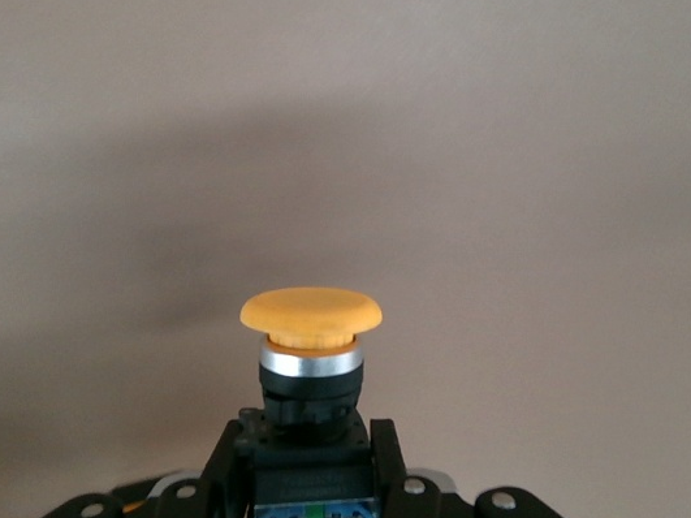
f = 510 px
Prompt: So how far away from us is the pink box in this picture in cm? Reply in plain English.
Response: I'd need a view that shows the pink box, and this one doesn't.

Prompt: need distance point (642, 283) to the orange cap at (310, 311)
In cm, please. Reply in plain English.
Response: Best guess: 37.8 cm.

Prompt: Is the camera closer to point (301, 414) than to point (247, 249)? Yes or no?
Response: yes

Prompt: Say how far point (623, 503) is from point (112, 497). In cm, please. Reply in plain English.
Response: 53.7 cm

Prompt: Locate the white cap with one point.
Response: This photo doesn't show any white cap.

